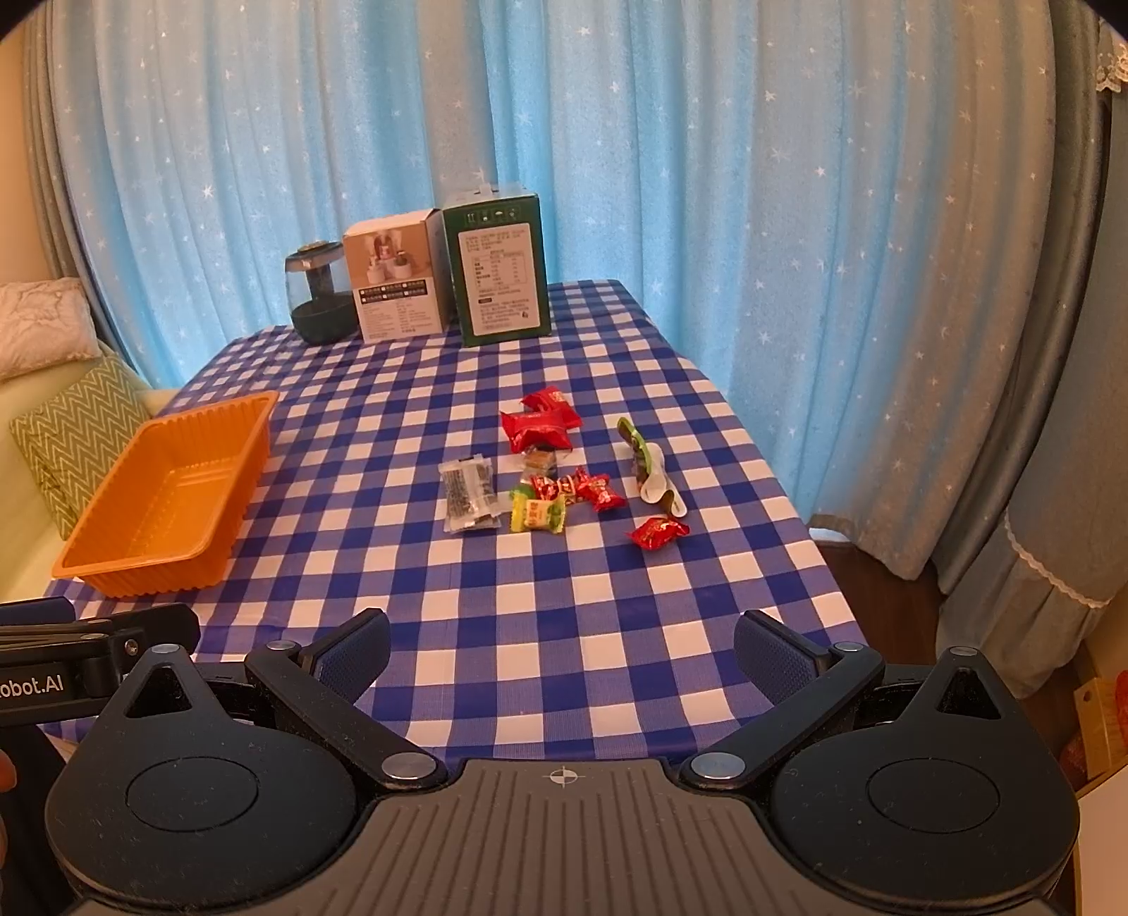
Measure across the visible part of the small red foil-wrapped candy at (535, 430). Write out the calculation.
Real size ~ 5.8 cm
Opposite edges: (505, 433), (565, 429)
Size in the image = sqrt((565 - 505)**2 + (433 - 429)**2) = 60 px
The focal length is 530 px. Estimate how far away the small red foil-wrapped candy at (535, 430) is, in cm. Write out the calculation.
Depth = focal length * real size / size in the image = 530 * 5.8 / 60 = 51.2 cm
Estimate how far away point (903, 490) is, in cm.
115.6
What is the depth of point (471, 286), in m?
0.671
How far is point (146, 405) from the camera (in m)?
1.182
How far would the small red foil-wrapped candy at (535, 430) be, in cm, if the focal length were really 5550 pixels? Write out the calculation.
Depth = focal length * real size / size in the image = 5550 * 5.8 / 60 = 536.5 cm
